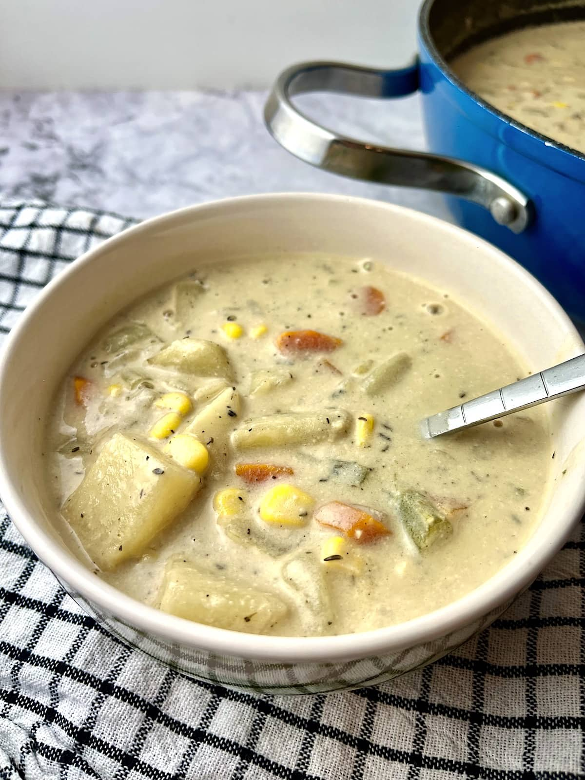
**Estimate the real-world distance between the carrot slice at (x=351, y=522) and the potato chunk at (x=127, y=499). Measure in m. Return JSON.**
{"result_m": 0.052}

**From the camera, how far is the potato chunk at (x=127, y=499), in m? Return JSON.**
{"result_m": 0.272}

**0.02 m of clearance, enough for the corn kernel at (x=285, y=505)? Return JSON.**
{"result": true}

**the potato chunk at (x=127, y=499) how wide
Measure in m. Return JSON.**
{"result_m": 0.028}

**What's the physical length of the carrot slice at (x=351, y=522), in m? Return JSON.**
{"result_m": 0.017}

